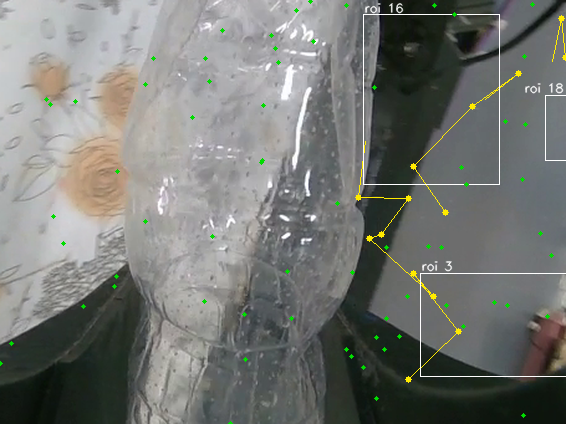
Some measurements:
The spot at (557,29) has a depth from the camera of 0.544 m.
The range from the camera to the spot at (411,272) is 0.440 m.
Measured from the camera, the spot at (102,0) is 0.226 m away.
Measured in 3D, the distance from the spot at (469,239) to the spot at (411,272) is 0.096 m.
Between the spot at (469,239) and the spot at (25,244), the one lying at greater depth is the spot at (469,239).
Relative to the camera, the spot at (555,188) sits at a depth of 0.612 m.
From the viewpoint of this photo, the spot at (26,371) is 0.066 m away.
